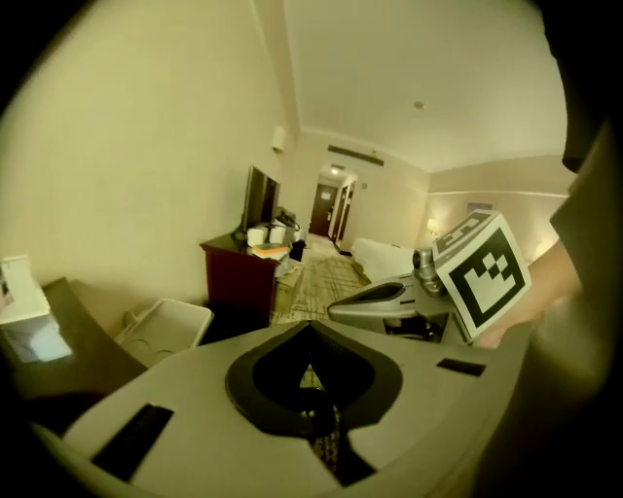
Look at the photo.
What's the depth to the spot at pixel (431,292)? In cm, please. Format: JSON
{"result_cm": 11}
How much more distant than the spot at pixel (198,193) is the spot at pixel (294,119)? In cm, please. Format: JSON
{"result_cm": 155}
From this vantage point, how far off is the spot at pixel (299,270)? In cm, please. Format: JSON
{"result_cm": 156}
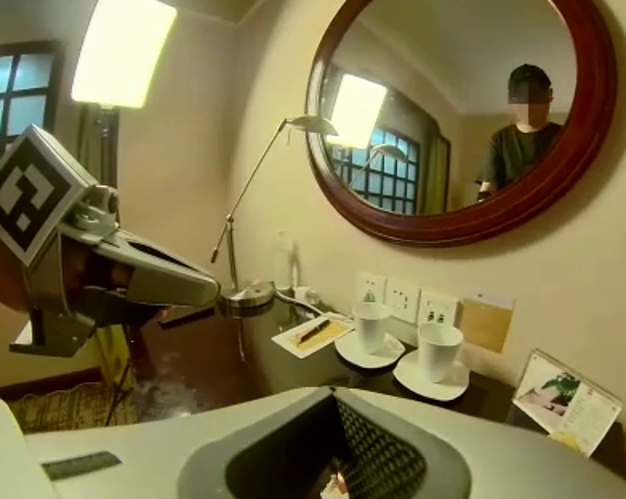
What's the depth to the spot at pixel (436,64)? In cm, please. Format: JSON
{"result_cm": 41}
How much more distant than the spot at pixel (543,383) is the spot at pixel (261,120)? In cm, please. Format: JSON
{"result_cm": 74}
From this vantage point, how far off is the spot at pixel (556,303)? In cm, please. Format: JSON
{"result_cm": 29}
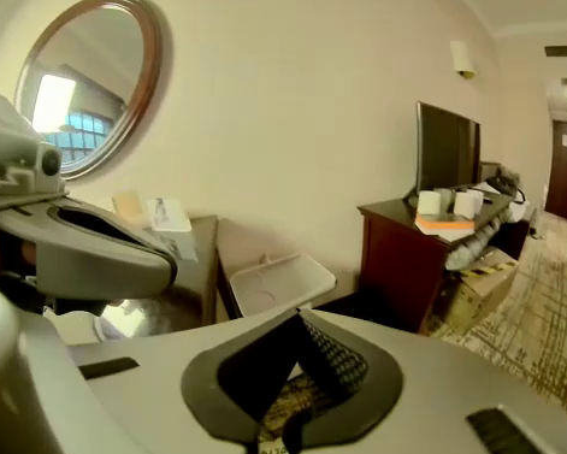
What's the depth to the spot at pixel (320,53)? In cm, please. Format: JSON
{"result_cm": 56}
How much more distant than the spot at pixel (158,267) is the spot at pixel (455,205)? In cm, please. Format: JSON
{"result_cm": 45}
From this vantage point, how far off is the spot at pixel (362,62)? In cm, please. Format: JSON
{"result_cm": 61}
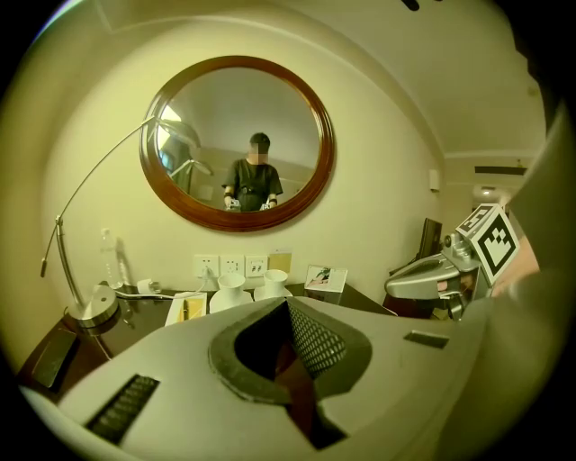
What's the depth to the spot at pixel (255,133)? In cm, please. Format: JSON
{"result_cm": 45}
How much more distant than the spot at pixel (220,194) is the spot at pixel (299,227)? In cm, please. Format: JSON
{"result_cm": 14}
From this vantage point, how far off is the spot at pixel (220,232)? In cm, please. Format: JSON
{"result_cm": 46}
